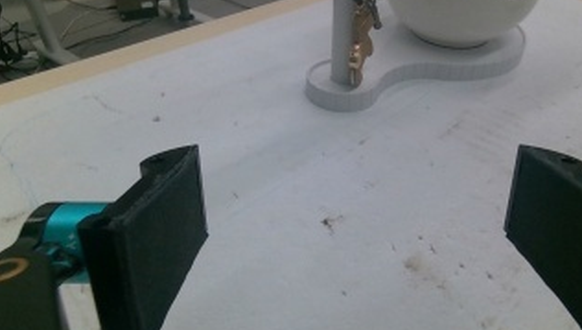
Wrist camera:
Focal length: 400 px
- Estimate depth: the point at (x=41, y=227). (Unit: inches) Tell me briefly.
- Maybe 3.2 inches.
- How far off is the keys at (x=358, y=30) from whoever took this picture? (Unit: inches) Answer in a sentence.
- It's roughly 10.9 inches from the lens.
- What's the camera's distance to the point at (x=128, y=279)? (Unit: inches) Answer in a sentence.
- The camera is 2.8 inches from the point at (x=128, y=279).
